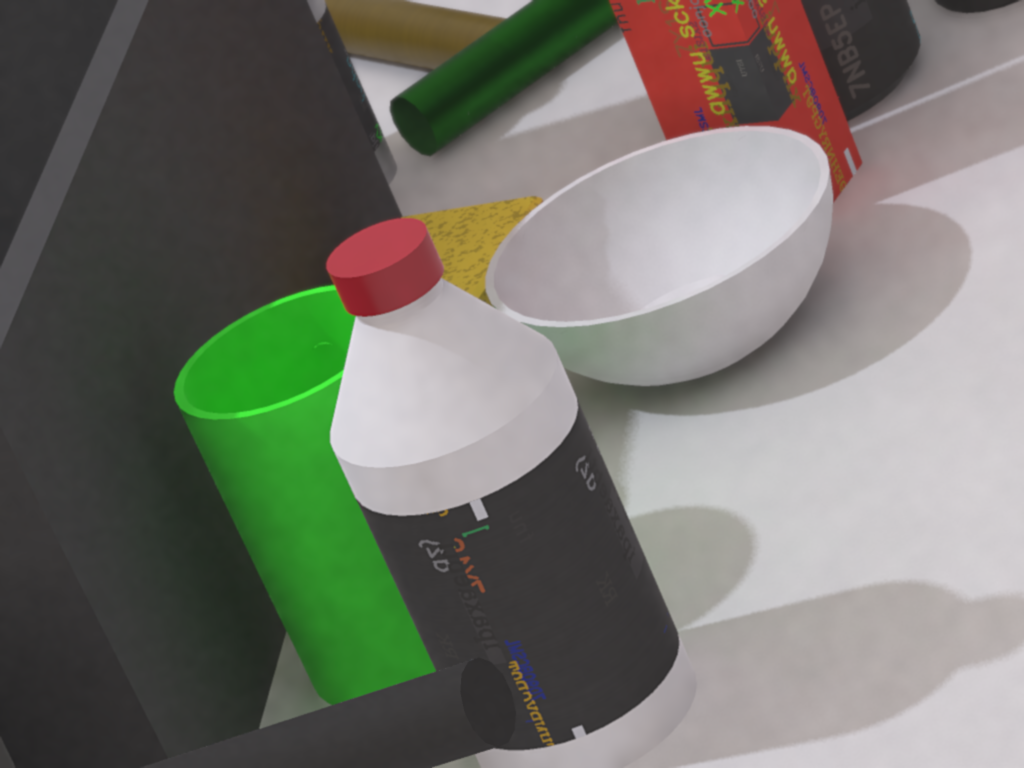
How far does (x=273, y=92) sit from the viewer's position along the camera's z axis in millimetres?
1501

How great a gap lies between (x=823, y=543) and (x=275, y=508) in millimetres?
166

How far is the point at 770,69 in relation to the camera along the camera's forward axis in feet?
4.76

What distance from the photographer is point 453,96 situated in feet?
5.37

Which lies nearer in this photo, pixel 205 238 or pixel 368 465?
pixel 368 465

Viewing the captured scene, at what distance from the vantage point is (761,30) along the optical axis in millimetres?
1448

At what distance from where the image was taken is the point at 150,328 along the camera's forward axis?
1326 mm

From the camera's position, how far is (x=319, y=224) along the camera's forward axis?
151.1 cm

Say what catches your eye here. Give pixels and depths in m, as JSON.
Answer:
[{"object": "bowl", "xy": [670, 251], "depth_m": 1.466}]

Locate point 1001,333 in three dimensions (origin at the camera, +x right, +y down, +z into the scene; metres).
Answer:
(0.155, -0.016, 1.362)

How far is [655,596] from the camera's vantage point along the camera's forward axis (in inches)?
48.57

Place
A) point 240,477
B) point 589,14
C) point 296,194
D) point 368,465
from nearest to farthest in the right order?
point 368,465 → point 240,477 → point 296,194 → point 589,14

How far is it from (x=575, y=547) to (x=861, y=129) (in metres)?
0.37

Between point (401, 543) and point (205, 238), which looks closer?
point (401, 543)

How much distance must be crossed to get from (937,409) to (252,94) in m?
0.28

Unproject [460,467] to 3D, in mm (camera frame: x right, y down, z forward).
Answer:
(-14, 23, 1180)

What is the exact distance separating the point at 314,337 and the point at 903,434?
185 mm

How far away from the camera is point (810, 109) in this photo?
1.47 meters
